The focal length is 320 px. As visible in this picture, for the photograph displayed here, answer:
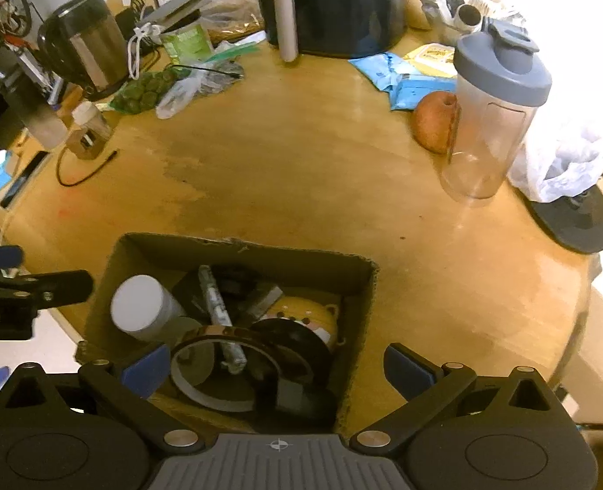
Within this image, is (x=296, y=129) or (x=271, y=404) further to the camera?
(x=296, y=129)

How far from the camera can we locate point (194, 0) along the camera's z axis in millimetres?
487

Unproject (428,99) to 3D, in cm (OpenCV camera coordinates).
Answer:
(15.5, -17.7, 34.8)

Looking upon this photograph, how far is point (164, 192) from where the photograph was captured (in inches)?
15.93

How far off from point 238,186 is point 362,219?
15.4cm

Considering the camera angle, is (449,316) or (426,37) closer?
(449,316)

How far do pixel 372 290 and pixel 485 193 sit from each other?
19.7 centimetres

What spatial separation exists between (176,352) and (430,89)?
43.8cm

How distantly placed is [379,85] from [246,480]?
0.51 meters

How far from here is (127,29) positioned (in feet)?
2.05

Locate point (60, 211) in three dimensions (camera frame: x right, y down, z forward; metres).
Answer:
(-0.391, -0.063, 0.430)

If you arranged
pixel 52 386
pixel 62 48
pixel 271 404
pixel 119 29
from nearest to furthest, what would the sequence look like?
1. pixel 52 386
2. pixel 271 404
3. pixel 62 48
4. pixel 119 29

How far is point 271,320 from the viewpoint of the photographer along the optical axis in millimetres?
232

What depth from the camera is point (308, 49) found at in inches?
20.86

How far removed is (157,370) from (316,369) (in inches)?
5.32

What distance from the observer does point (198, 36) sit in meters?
0.54

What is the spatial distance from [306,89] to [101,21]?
1.675 feet

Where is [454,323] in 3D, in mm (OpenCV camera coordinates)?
(141, 70, 272)

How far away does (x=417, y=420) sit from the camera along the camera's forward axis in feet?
0.20

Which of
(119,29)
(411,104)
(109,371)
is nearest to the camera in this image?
(109,371)

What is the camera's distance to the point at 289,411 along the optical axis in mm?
189

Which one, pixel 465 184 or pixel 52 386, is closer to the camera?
pixel 52 386

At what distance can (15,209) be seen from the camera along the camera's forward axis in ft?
1.54
